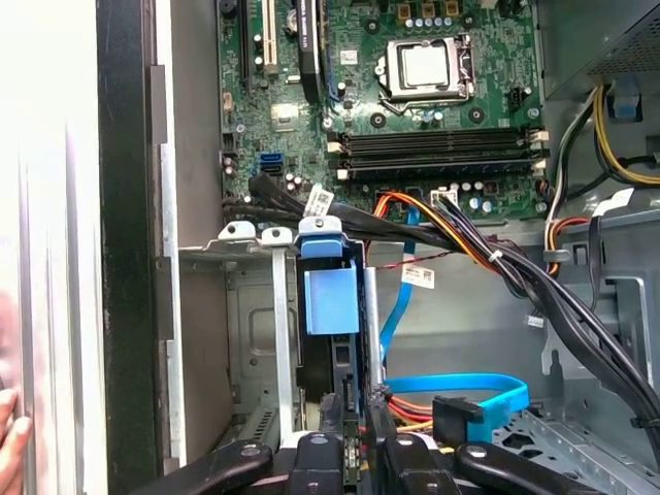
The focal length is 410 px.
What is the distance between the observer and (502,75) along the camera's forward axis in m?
0.311

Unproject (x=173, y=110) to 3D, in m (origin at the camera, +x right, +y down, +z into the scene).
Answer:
(-0.062, -0.057, 0.162)

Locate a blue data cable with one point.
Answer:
(464, 388)

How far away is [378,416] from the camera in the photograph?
12.8 centimetres

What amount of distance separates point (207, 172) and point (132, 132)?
12.3cm

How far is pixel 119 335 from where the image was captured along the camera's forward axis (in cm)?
15.0

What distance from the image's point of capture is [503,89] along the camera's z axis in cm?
31.1

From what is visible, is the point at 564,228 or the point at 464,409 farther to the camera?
the point at 564,228

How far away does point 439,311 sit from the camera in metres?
0.322

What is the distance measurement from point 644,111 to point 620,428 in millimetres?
240

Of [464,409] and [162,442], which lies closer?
[464,409]

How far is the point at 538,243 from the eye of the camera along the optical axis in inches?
12.19

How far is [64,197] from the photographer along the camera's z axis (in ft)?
1.092

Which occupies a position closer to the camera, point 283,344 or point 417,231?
point 283,344

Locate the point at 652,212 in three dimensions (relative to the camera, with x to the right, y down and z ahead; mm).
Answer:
(161, -20, 201)

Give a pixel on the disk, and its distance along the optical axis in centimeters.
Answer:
(330, 299), 16.6 centimeters

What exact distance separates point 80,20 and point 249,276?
26.0cm

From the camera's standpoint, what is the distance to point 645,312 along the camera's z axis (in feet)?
0.703

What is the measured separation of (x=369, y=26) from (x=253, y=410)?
0.309m
